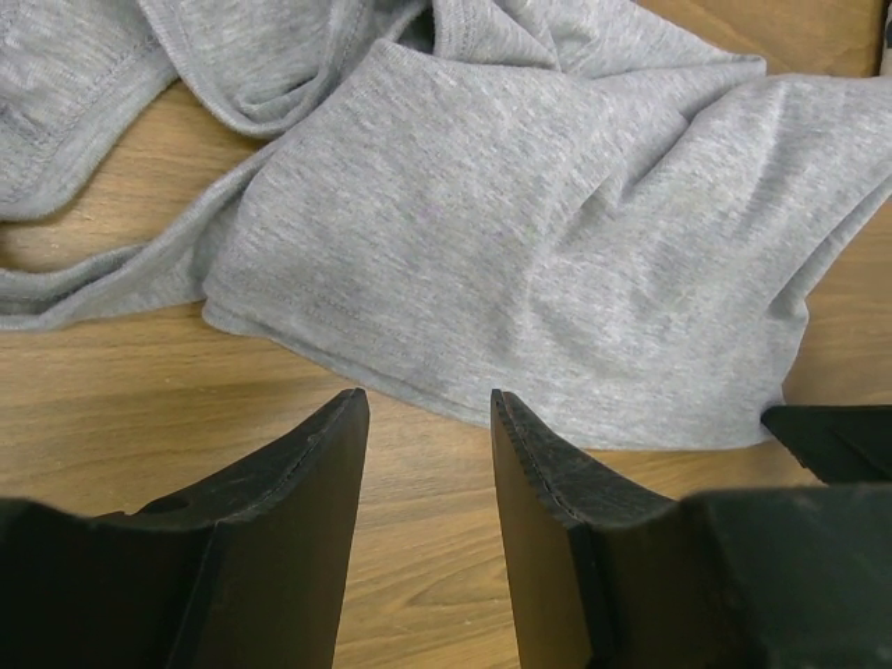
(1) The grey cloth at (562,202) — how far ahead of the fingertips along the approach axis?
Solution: approximately 8.0 cm
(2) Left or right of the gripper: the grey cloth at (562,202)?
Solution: right
